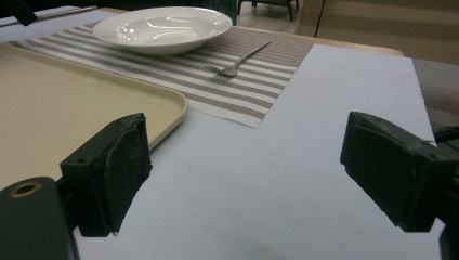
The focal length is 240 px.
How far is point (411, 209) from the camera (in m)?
0.069
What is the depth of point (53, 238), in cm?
4.5
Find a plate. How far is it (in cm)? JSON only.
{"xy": [164, 26], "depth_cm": 43.4}
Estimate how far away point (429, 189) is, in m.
0.065
